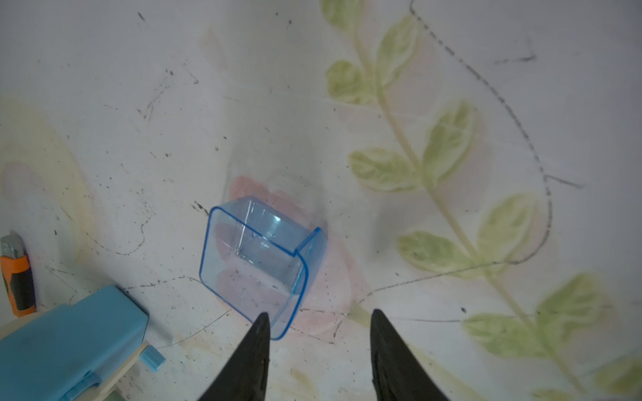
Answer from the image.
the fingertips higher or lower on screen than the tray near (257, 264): Lower
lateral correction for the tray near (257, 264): Left
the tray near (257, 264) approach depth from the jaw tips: 4.9 cm
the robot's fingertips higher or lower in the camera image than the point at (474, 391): Higher
